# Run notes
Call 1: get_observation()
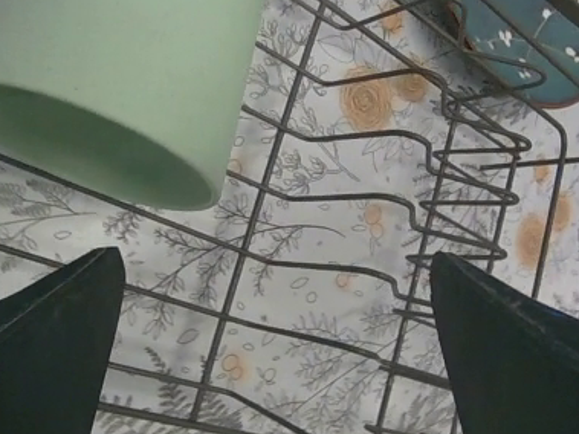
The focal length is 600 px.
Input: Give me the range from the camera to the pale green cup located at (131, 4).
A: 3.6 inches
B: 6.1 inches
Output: B
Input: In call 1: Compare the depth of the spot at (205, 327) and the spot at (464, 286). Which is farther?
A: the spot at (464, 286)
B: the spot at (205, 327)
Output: B
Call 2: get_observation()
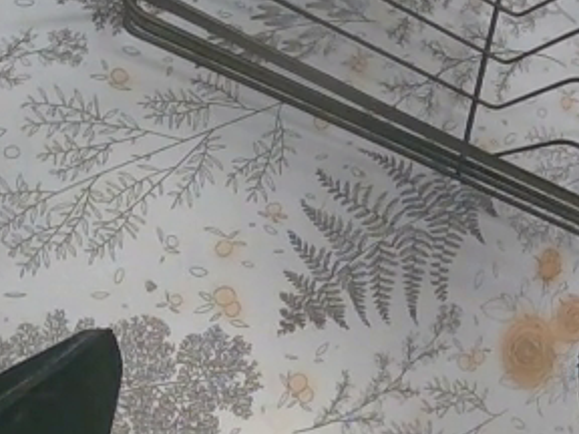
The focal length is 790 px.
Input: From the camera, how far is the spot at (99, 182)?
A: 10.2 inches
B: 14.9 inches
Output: B
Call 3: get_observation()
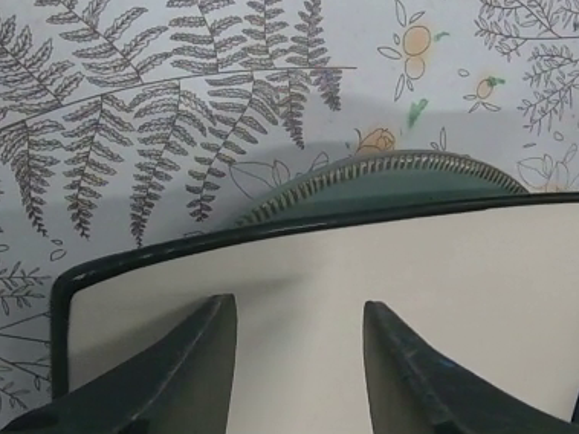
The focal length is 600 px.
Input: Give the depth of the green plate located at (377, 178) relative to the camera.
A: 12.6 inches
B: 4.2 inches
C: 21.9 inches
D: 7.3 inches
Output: D
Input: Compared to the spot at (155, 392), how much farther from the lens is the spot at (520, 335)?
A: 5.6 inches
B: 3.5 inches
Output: A
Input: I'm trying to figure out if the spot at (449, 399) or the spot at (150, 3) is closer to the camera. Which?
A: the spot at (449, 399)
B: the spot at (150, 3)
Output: A
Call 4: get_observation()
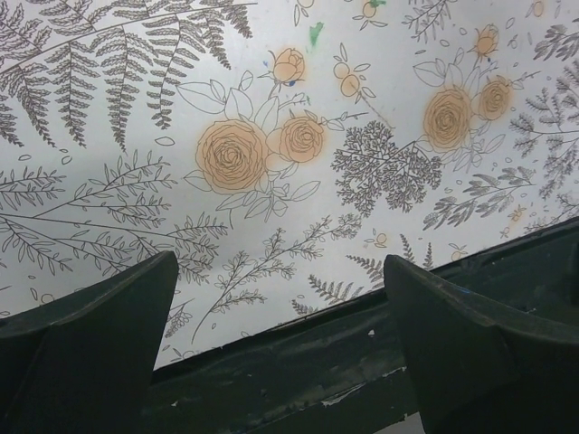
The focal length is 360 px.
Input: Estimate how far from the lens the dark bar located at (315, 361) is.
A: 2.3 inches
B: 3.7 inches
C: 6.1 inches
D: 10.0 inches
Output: D
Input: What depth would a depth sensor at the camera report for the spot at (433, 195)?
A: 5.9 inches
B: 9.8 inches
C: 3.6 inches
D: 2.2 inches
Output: B
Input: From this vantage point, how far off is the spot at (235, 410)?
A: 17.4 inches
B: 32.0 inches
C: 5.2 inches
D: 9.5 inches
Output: D
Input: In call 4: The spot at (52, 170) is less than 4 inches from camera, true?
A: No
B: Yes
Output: A
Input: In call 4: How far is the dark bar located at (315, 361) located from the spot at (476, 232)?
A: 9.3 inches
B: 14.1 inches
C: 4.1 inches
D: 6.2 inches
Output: D
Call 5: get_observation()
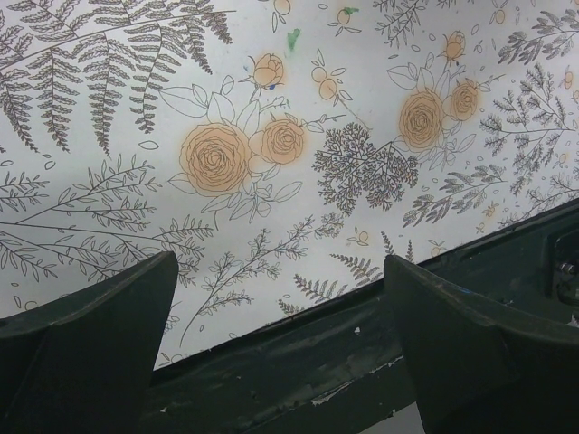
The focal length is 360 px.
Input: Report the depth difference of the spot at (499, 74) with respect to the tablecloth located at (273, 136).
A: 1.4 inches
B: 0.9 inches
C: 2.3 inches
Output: C
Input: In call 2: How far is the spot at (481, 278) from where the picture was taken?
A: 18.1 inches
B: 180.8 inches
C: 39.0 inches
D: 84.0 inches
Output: A
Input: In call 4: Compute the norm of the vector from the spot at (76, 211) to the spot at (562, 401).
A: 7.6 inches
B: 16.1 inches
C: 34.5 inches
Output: A
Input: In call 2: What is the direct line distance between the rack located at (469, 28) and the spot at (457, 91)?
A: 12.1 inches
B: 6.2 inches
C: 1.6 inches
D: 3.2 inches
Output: C
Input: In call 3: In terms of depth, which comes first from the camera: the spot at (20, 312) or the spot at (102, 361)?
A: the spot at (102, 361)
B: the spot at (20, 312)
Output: A
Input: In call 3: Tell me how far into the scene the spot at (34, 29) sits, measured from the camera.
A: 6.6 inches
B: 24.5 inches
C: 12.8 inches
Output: A
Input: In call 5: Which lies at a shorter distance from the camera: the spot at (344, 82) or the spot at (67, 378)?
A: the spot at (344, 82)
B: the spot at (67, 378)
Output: B
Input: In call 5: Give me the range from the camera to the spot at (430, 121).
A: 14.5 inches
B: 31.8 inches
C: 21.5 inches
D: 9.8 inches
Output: D
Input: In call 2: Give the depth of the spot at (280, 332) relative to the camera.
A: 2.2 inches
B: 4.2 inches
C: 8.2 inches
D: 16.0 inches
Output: D
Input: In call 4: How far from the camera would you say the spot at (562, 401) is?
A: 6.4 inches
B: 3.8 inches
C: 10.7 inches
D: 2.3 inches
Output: D
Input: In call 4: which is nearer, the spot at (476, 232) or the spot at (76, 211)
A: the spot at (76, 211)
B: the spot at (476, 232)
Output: A
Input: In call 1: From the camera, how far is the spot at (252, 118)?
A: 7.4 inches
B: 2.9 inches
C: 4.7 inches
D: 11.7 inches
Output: D
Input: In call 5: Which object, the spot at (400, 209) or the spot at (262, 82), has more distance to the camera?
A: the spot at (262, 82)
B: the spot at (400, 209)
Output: B
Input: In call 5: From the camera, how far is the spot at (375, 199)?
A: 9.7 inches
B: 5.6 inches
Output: A
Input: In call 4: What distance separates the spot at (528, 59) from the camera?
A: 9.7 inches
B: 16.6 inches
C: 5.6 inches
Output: A
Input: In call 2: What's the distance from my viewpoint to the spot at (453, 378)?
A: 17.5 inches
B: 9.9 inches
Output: A
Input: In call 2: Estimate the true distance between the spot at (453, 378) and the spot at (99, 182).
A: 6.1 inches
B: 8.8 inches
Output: B
